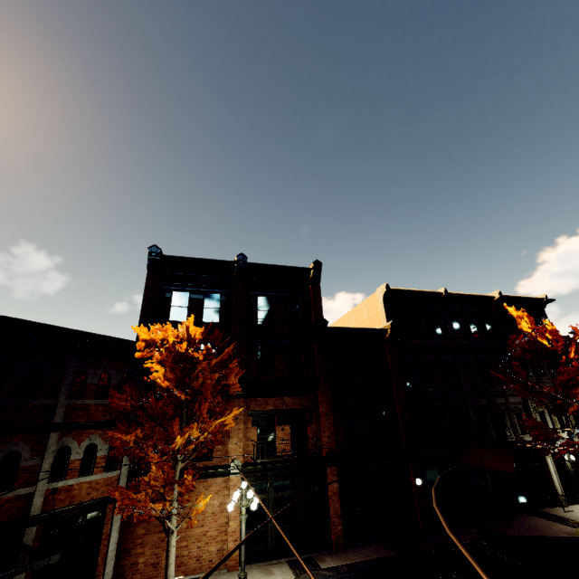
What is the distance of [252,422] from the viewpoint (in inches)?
599

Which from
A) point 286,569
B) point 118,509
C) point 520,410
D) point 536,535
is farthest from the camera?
point 520,410

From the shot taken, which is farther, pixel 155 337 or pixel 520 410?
pixel 520 410

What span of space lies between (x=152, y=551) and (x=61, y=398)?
7.56 meters

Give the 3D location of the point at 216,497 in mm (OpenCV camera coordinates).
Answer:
(-3404, 9704, 13531)

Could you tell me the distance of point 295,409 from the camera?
15898 mm

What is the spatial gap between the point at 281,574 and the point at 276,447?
15.4ft

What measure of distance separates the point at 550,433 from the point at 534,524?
5.00 m

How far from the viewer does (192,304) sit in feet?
55.5

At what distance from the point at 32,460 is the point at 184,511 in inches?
257

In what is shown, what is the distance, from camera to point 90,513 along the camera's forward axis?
11312mm

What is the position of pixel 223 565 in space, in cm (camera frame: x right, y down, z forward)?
(-290, 1207, 1264)

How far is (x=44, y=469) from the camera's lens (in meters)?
10.2

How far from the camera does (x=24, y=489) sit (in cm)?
971

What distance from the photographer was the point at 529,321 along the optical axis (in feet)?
57.0

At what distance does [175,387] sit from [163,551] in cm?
733

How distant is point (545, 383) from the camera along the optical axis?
21.3 meters

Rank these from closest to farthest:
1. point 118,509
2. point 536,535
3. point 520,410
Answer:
point 118,509 → point 536,535 → point 520,410

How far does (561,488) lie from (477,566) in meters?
25.1

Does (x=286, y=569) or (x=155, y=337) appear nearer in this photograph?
(x=155, y=337)

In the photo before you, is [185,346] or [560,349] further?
[560,349]

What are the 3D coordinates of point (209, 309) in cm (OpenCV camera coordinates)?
(-475, 121, 1717)

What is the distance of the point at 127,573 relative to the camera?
11773 millimetres
